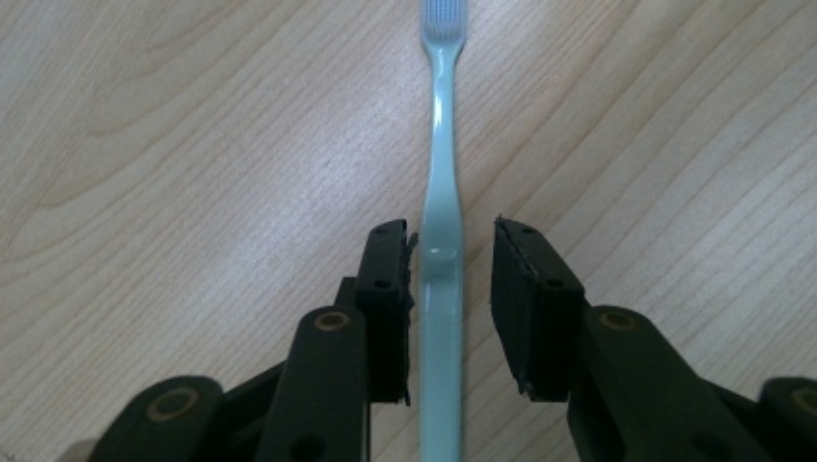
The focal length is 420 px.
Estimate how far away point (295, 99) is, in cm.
12.2
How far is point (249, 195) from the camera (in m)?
0.13
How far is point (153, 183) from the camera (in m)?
0.13
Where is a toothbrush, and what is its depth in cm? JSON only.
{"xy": [446, 399], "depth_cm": 12.8}
